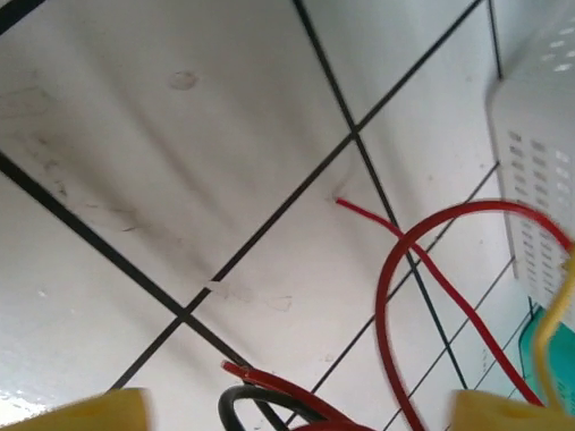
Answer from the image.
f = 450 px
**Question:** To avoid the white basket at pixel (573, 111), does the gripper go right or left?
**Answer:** Left.

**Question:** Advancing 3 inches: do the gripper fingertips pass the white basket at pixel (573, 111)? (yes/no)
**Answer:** No.

